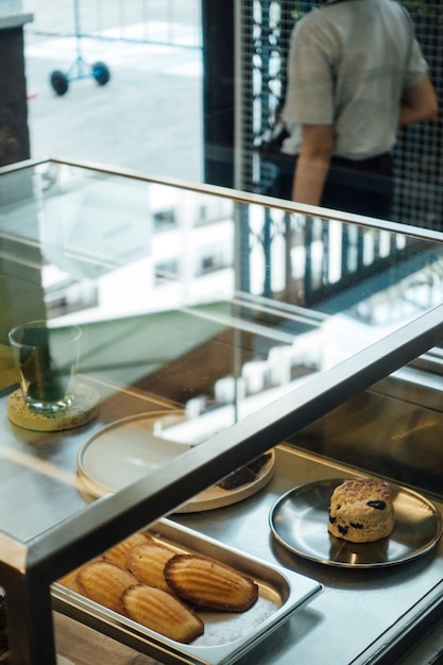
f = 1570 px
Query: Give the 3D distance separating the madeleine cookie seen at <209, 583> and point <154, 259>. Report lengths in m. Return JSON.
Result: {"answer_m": 0.42}
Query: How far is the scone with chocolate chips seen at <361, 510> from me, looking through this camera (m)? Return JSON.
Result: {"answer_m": 1.61}
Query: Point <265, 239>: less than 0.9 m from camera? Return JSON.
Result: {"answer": false}
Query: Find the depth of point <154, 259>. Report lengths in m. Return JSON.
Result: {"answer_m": 1.77}
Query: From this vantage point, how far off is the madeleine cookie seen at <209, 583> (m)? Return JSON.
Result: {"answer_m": 1.51}
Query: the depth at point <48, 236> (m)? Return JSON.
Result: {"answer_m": 1.83}
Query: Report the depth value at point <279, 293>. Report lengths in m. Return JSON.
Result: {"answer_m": 1.66}
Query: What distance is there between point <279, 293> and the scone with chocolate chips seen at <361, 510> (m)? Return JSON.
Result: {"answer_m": 0.24}
